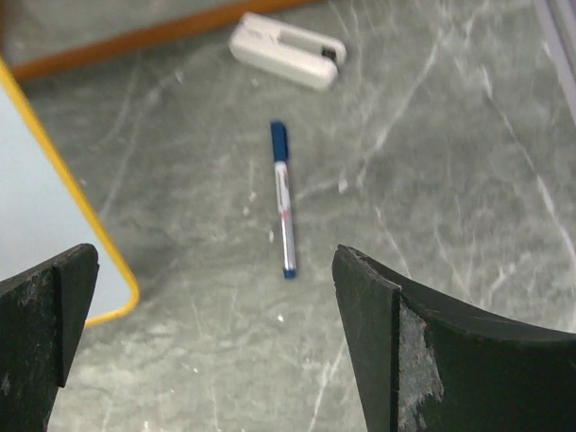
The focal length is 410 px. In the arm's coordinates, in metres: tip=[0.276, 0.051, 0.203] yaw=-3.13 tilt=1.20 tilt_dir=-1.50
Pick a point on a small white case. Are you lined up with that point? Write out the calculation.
Small white case: at (287, 51)
Where the gripper would land, going straight down: (261, 303)
Error right in the picture ≈ 0.032 m
Error up in the picture ≈ 0.219 m
Picture right, in the arm's axes = (cos(yaw), sin(yaw)) = (cos(-3.13), sin(-3.13)) = (-1.000, -0.012)
Picture up, in the arm's axes = (-sin(yaw), cos(yaw)) = (0.012, -1.000)
Move = error right × picture right + error up × picture up = 0.032 × (-1.000, -0.012) + 0.219 × (0.012, -1.000) = (-0.029, -0.219) m
Goal = tip + move = (0.276, 0.051) + (-0.029, -0.219) = (0.247, -0.168) m
Distance to move = √((-0.029)² + (-0.219)²) = 0.221 m
Lined up (within 0.02 m)? 0.221 ≥ 0.02, so no
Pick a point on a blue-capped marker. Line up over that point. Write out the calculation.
Blue-capped marker: at (282, 198)
Where the gripper would land, going straight down: (261, 303)
Error right in the picture ≈ 0.021 m
Error up in the picture ≈ 0.085 m
Picture right, in the arm's axes = (cos(yaw), sin(yaw)) = (cos(-3.13), sin(-3.13)) = (-1.000, -0.012)
Picture up, in the arm's axes = (-sin(yaw), cos(yaw)) = (0.012, -1.000)
Move = error right × picture right + error up × picture up = 0.021 × (-1.000, -0.012) + 0.085 × (0.012, -1.000) = (-0.020, -0.085) m
Goal = tip + move = (0.276, 0.051) + (-0.020, -0.085) = (0.256, -0.034) m
Distance to move = √((-0.020)² + (-0.085)²) = 0.087 m
Lined up already (within 0.02 m)? 0.087 ≥ 0.02, so no
